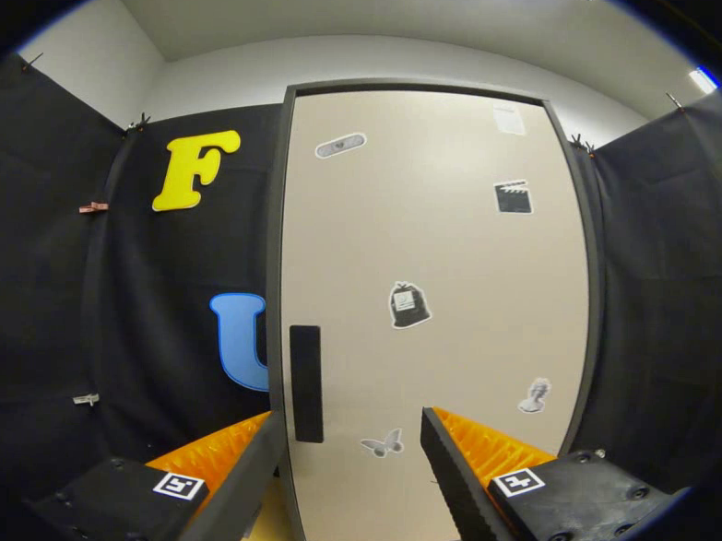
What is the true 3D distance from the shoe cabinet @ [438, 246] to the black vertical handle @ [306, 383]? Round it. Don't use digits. Twenty-two centimetres
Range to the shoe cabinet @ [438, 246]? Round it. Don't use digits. Thirty-one centimetres
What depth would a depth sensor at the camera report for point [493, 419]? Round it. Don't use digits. Twenty-nine centimetres
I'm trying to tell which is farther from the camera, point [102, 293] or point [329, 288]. Point [102, 293]
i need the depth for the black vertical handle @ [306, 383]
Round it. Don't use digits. Thirty centimetres
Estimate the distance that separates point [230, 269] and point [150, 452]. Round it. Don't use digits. Seventy-eight centimetres
